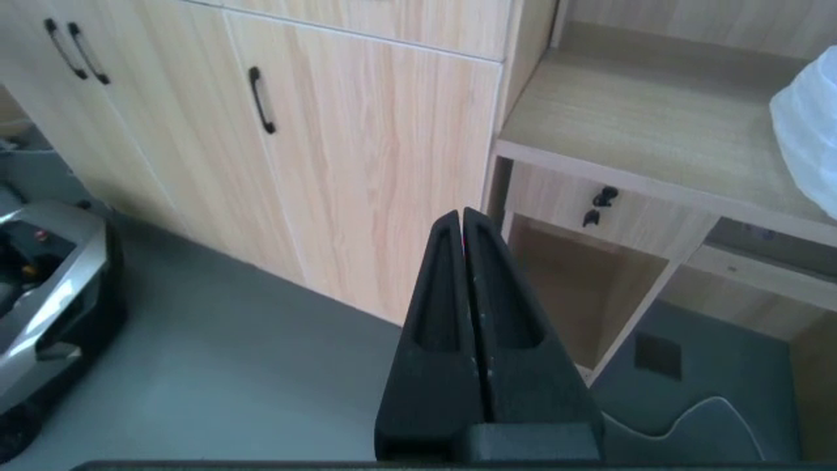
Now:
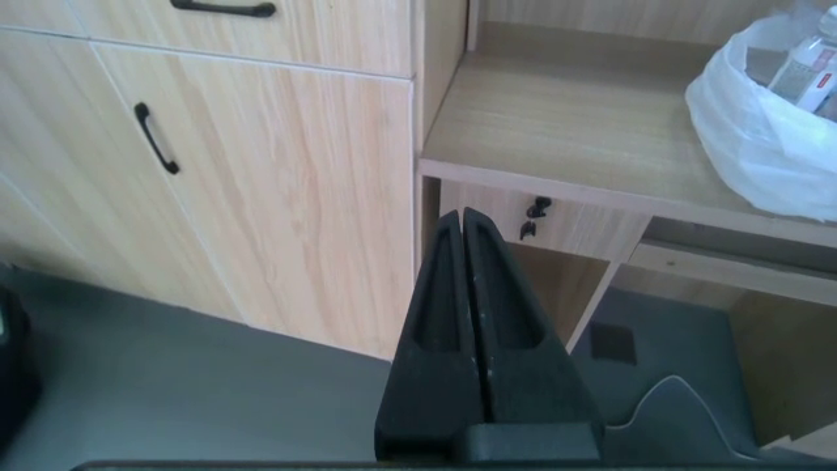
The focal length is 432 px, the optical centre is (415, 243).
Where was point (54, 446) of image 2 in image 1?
[134, 368]
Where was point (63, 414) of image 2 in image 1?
[143, 341]
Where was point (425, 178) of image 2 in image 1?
[499, 158]
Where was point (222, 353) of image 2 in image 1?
[282, 310]
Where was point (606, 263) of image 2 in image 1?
[664, 262]
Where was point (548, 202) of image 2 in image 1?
[615, 192]
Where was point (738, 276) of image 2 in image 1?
[804, 289]
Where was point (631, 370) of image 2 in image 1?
[673, 385]
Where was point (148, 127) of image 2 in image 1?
[257, 89]
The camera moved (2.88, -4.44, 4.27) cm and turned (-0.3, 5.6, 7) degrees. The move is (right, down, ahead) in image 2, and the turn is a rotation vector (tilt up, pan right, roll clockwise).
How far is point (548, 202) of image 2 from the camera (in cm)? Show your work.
Same point in image 1: (615, 192)
Lens distortion: small
Corrected for the turn = (615, 192) rotated by (0.3, -5.6, -7) degrees = (559, 171)
Parallax in y = 171 − 202 = -31 px
Pixels from centre = 171 − 243 = -72 px
Depth = (focal length × move down − pixels from centre × move ahead) ÷ parallax = (432 × (-4.44) − (-72) × 4.27) ÷ (-31) = (-1918.08 − (-307.44)) ÷ (-31) = -1610.64 ÷ (-31) = 52.0 cm
